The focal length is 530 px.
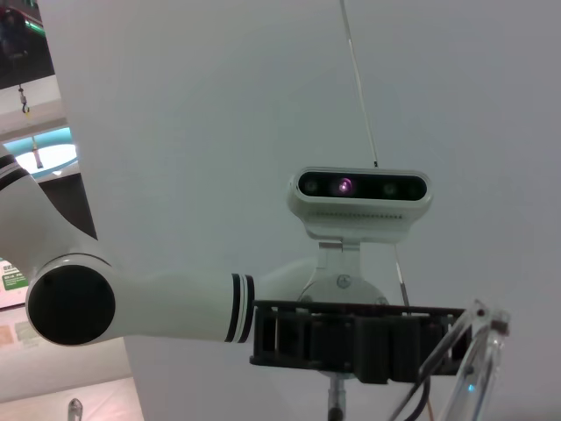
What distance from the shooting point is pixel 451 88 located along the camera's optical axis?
0.623m

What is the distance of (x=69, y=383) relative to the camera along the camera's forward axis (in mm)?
3260

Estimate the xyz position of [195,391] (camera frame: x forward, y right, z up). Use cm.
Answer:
(70.1, -11.9, -23.6)

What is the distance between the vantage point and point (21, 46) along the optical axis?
370.6 cm

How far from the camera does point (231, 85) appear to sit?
651 mm

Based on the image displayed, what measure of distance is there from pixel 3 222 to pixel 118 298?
10.5cm

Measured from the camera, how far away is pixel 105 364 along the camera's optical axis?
3245mm

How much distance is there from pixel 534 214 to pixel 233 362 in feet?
1.373

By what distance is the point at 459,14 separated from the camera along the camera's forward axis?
1.993 ft

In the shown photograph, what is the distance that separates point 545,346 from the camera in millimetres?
676

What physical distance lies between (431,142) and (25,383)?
3387 mm

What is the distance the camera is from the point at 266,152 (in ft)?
2.166

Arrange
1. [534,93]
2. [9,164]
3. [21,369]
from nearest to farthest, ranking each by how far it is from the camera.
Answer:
[9,164]
[534,93]
[21,369]

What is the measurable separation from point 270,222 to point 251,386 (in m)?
0.220

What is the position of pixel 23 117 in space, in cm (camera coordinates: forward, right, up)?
(360.0, -176.7, 63.6)

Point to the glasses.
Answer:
(473,359)

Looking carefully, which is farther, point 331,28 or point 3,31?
point 3,31

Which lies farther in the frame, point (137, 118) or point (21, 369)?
point (21, 369)
